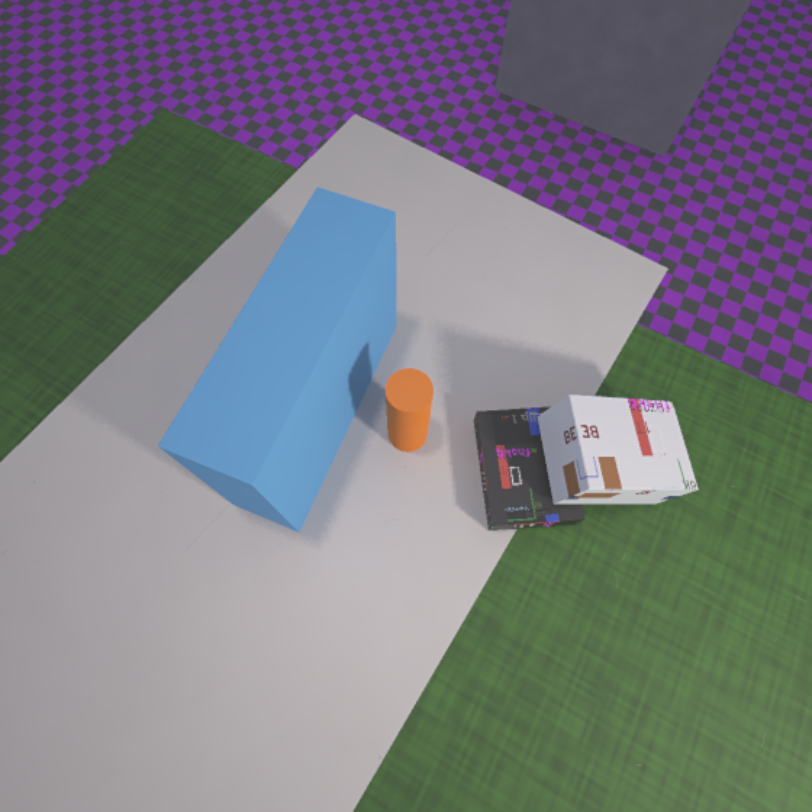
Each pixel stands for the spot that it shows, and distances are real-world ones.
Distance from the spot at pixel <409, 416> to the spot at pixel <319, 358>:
0.07 m
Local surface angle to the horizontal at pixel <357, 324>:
90 deg
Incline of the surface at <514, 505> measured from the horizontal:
0 deg
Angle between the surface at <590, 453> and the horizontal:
16 deg
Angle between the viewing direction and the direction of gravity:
23 deg
